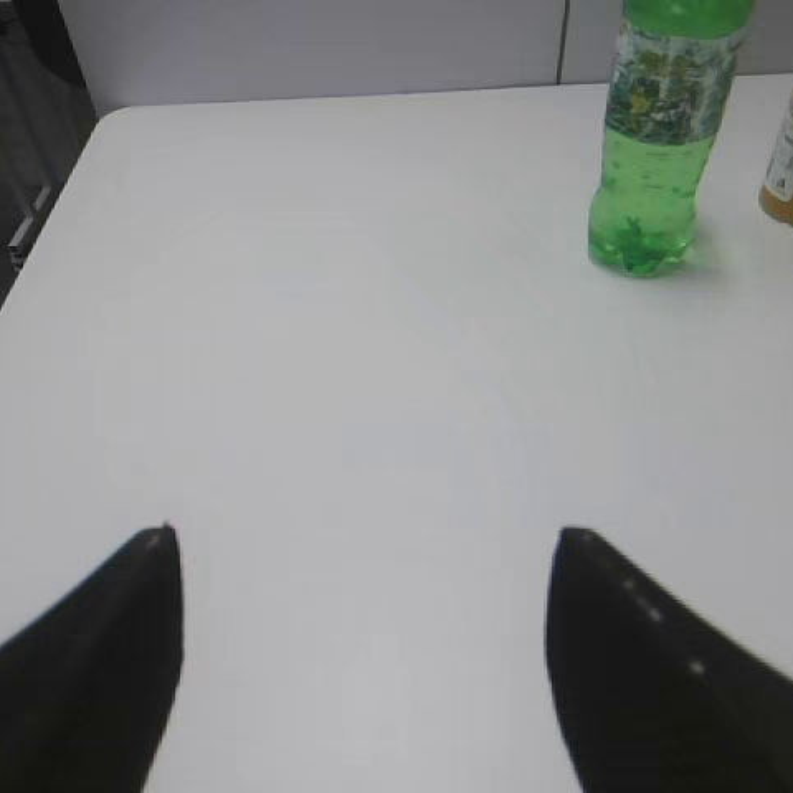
fingers to the bottle at column 678, row 45 how far
(in cm)
=> 33.7 cm
